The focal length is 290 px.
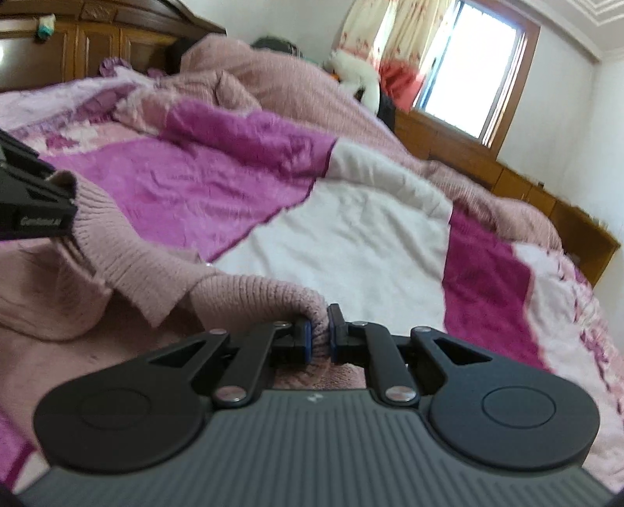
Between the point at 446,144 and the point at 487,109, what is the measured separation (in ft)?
2.656

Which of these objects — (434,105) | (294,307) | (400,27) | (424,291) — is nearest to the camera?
(294,307)

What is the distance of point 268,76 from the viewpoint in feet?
2.991

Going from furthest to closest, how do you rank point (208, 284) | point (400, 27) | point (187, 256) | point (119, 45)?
point (400, 27) > point (119, 45) > point (187, 256) > point (208, 284)

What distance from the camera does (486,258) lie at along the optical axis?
444 mm

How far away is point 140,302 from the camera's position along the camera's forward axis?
0.438ft

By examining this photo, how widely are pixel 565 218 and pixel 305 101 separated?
2.011m

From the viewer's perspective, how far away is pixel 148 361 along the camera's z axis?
64mm

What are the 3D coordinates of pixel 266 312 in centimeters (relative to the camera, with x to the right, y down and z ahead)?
(-2.2, 3.3, 12.7)

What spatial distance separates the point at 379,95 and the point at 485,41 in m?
1.414

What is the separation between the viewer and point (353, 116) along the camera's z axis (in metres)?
1.039

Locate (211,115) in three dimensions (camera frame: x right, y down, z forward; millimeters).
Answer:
(-225, -266, 557)

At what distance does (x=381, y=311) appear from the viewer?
317mm

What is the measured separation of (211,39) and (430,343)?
1462 millimetres

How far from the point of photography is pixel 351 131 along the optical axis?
1009 millimetres

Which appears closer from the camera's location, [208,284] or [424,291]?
[208,284]

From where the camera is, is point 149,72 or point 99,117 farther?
point 149,72

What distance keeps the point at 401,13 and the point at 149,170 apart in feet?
8.252

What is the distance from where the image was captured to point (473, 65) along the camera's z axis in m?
2.106

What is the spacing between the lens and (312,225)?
1.476ft

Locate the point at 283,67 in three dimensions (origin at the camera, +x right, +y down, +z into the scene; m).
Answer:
(-0.120, -0.626, 0.925)

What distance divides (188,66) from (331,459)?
1.422 metres

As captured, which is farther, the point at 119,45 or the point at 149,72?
the point at 149,72
